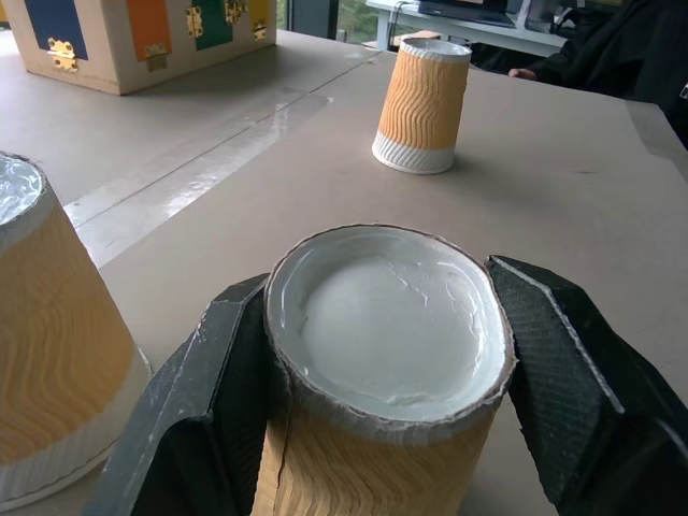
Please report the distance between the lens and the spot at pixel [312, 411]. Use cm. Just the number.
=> 7.4
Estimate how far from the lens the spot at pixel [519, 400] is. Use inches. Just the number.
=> 3.3
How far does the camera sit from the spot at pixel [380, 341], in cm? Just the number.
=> 8.4
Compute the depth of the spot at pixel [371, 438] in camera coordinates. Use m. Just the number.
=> 0.071
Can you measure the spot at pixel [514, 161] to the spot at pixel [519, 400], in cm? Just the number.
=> 32.5
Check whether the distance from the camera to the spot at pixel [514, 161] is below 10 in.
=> No.
